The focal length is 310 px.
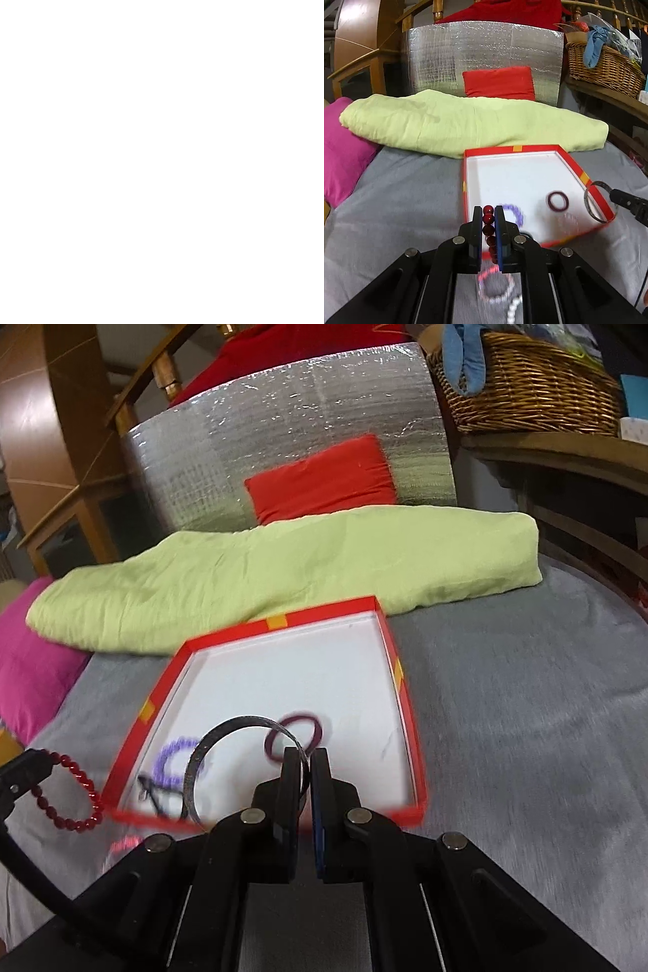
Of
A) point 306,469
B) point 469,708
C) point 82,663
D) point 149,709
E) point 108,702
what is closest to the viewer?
point 469,708

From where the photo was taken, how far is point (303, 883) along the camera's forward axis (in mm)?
147

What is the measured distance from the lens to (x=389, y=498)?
2.415ft

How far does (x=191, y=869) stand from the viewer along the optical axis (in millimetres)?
54

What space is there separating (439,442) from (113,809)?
40.34 inches

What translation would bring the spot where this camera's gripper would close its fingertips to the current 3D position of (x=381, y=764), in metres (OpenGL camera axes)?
(0.051, -0.035, -0.083)

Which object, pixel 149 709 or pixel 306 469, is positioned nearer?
pixel 149 709

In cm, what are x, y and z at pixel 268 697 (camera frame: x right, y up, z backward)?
(-5.5, -4.8, -29.3)

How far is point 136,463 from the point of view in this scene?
2.509 ft

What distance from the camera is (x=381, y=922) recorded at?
3.8 centimetres

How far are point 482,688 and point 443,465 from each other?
77.8 cm

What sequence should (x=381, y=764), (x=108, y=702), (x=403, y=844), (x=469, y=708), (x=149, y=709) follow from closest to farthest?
(x=403, y=844) → (x=381, y=764) → (x=469, y=708) → (x=149, y=709) → (x=108, y=702)

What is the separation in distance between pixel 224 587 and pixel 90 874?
0.388 m

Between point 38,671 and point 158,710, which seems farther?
point 38,671

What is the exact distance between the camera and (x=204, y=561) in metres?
0.473

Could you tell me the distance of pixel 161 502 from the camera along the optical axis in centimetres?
86.5

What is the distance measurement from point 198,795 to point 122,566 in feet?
1.777

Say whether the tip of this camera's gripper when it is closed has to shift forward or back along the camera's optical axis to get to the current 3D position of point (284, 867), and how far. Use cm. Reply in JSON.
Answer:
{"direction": "back", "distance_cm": 6.7}

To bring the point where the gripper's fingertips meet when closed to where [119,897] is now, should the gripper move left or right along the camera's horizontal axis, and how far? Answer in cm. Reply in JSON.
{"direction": "left", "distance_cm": 3.3}

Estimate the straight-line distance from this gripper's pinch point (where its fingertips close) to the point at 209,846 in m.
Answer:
0.071

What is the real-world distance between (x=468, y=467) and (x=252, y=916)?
1100 millimetres

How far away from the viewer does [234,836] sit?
2.41 inches

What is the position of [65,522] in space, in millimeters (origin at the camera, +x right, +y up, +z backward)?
(-812, 432, -660)

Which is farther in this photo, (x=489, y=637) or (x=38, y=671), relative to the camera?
(x=38, y=671)

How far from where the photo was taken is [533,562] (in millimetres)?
340

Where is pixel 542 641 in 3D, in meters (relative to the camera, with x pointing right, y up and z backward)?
(0.241, 0.013, -0.276)

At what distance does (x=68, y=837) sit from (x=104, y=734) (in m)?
0.156
